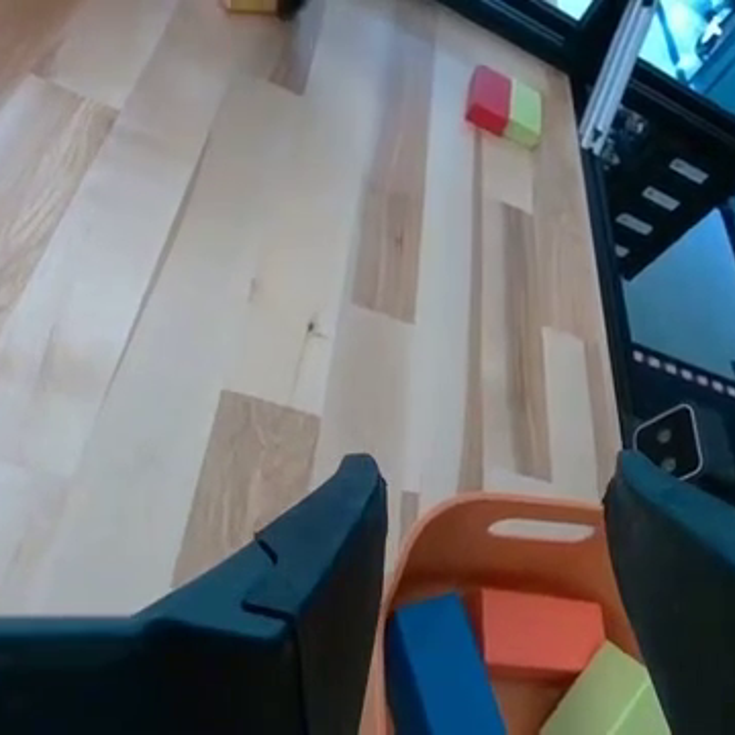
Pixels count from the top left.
Suppose the image were accidentally flipped top-to-bottom. On which side of centre would the orange block near (537,629) then be, left or right?
Answer:
right
To slide the orange block near (537,629) toward the centre of the photo, which side of it should you push on, left or right?
Answer:
right
